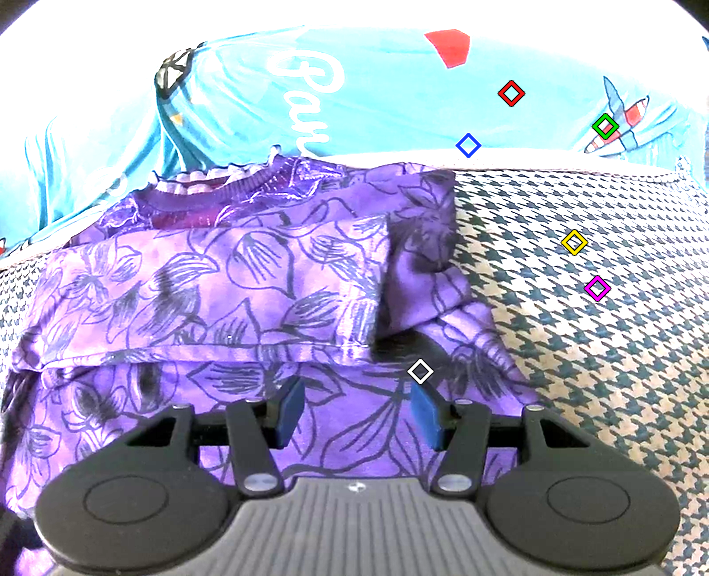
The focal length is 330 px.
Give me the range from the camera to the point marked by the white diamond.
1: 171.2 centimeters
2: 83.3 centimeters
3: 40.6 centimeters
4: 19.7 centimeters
4

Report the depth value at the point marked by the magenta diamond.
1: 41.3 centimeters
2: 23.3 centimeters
2

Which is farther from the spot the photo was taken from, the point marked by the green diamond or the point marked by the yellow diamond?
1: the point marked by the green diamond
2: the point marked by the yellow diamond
1

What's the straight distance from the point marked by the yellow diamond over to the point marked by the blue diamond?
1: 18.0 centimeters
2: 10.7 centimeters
1

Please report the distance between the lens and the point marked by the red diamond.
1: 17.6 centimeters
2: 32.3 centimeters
2

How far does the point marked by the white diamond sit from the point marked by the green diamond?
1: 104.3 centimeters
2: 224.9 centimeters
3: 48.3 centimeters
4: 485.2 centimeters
3

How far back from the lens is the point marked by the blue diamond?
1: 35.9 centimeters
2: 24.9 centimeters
1

